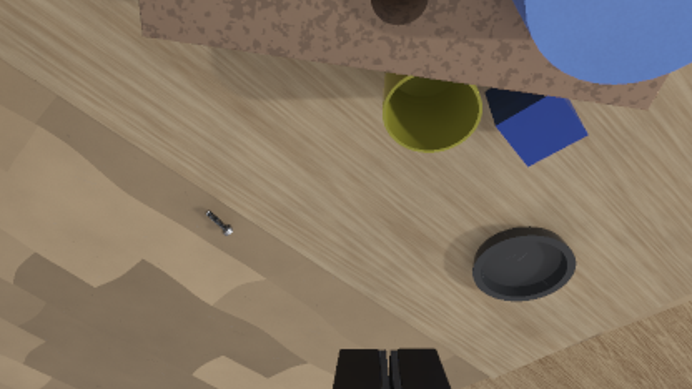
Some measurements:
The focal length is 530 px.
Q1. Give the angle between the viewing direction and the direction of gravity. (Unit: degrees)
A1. 42

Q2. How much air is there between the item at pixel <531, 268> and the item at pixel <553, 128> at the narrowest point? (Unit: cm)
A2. 6

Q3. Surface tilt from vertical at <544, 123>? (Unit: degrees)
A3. 90

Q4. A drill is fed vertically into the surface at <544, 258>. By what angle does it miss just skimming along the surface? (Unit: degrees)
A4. 90

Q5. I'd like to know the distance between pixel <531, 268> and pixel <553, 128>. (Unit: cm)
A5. 11

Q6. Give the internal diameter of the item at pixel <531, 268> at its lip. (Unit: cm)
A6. 4

